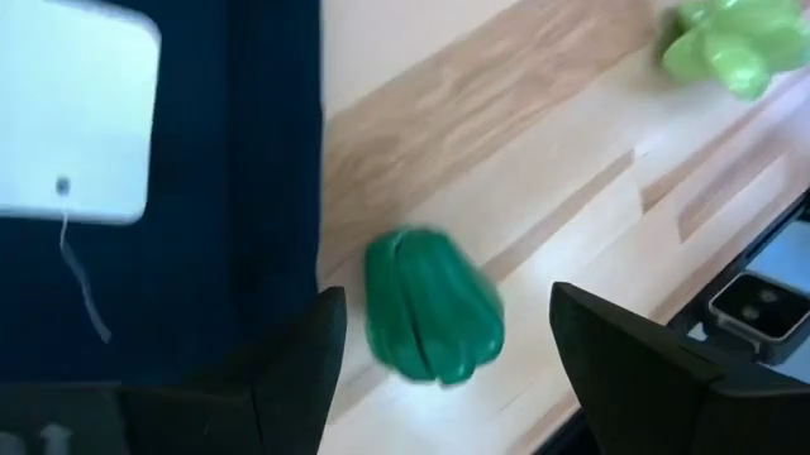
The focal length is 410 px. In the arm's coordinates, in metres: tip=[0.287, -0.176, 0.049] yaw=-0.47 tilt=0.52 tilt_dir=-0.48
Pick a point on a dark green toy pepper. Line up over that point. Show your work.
Dark green toy pepper: at (434, 327)
Going straight down, the gripper lands at: (393, 262)
Error right in the picture ≈ 0.004 m
Error up in the picture ≈ -0.017 m
Picture right, in the arm's axes = (cos(yaw), sin(yaw)) = (cos(-0.47), sin(-0.47)) = (0.892, -0.453)
Picture up, in the arm's axes = (-sin(yaw), cos(yaw)) = (0.453, 0.892)
Move = error right × picture right + error up × picture up = 0.004 × (0.892, -0.453) + (-0.017) × (0.453, 0.892) = (-0.004, -0.017) m
New position = tip + move = (0.287, -0.176) + (-0.004, -0.017) = (0.283, -0.193) m
Distance to move = √((-0.004)² + (-0.017)²) = 0.017 m
Lined up already (within 0.02 m)? 0.017 < 0.02, so yes
